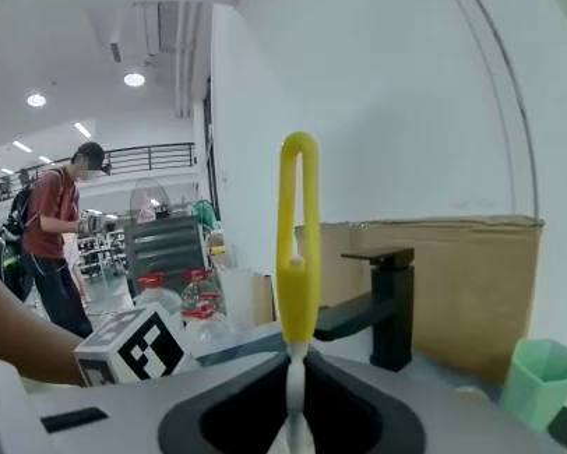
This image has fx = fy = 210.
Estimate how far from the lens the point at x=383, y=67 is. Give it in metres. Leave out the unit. 0.328
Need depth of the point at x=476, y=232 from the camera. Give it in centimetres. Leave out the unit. 19.6
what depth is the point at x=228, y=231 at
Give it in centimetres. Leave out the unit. 197.2
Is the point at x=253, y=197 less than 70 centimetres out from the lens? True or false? false
